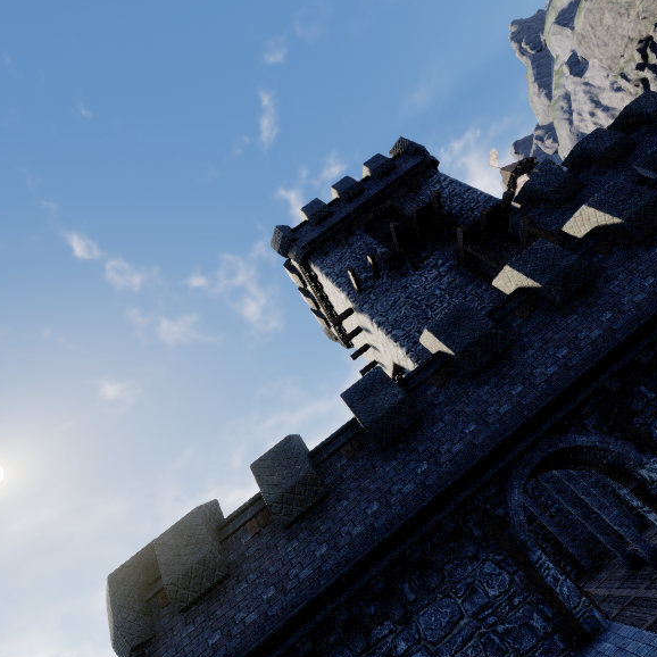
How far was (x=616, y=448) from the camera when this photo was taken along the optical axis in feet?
25.3

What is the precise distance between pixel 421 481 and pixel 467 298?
10.7 metres

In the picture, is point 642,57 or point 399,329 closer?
point 399,329

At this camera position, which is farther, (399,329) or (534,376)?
(399,329)

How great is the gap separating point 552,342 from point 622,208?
4.53 m

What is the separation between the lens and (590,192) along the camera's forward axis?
14883 millimetres

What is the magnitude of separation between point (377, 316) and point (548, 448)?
417 inches

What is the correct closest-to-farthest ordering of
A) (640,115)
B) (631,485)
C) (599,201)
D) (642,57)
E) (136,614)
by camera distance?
1. (631,485)
2. (136,614)
3. (599,201)
4. (640,115)
5. (642,57)

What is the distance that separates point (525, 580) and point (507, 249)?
14.5m

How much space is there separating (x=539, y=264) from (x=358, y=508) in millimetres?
8025

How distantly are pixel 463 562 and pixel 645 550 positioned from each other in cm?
870

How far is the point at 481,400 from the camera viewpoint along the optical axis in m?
8.90

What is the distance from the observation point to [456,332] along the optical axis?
961 cm

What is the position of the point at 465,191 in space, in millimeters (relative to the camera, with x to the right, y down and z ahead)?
(7832, -7762, 20785)

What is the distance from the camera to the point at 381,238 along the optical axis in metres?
22.1

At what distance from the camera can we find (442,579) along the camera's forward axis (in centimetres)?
752

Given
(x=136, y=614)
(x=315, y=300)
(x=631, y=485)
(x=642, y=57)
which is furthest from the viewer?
(x=642, y=57)

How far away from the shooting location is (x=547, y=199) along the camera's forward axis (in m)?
15.2

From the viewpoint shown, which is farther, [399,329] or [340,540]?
[399,329]

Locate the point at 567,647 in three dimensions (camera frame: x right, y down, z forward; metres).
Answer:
(4.39, 5.82, 6.34)

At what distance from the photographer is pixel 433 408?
30.1 ft

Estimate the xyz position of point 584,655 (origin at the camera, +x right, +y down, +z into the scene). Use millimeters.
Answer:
(4363, 5542, 5874)

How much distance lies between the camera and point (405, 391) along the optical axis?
378 inches
